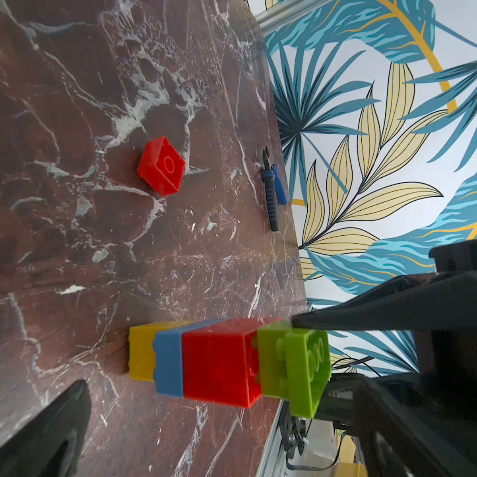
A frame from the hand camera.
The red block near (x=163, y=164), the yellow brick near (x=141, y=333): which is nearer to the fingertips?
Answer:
The yellow brick, it's closer.
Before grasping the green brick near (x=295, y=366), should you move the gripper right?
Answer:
Yes
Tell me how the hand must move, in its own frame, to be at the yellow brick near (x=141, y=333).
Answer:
Shift 55 mm left, 49 mm down and 73 mm forward.
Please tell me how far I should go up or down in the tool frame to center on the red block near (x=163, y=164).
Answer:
The up/down move of the end effector in its own frame that lines it up with the red block near (x=163, y=164) is 39 mm up.
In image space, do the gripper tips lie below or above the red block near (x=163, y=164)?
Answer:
The gripper tips appear below the red block near (x=163, y=164) in the photo.
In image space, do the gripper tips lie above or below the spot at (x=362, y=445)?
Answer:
In the image, the gripper tips are above the spot at (x=362, y=445).
